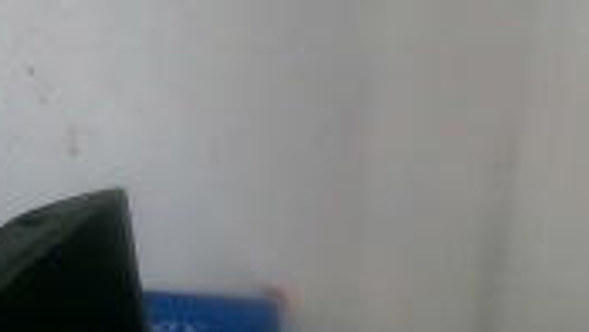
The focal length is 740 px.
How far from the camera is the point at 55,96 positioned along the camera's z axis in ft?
0.948

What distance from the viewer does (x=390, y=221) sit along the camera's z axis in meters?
0.271

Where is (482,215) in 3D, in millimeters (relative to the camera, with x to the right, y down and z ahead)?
(69, 18, 261)

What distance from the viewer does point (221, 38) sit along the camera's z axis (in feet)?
0.876

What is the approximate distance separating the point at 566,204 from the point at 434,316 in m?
0.067

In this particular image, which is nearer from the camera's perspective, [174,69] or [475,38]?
[475,38]

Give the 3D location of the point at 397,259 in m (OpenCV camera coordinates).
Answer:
(0.039, 0.035, 0.274)

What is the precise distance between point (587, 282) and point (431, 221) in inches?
2.47

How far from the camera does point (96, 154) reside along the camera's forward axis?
292 mm

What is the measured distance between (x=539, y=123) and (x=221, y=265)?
5.22 inches

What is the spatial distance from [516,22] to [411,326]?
0.122 meters

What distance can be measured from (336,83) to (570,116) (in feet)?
0.271

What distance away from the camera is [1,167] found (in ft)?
0.994

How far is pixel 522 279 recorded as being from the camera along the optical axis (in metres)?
0.264

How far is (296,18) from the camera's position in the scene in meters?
0.258

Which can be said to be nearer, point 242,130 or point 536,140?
point 536,140

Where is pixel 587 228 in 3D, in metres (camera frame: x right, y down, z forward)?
(0.106, 0.023, 0.253)

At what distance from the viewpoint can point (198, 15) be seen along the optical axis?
0.875 ft

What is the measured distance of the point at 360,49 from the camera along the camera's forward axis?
0.839 feet
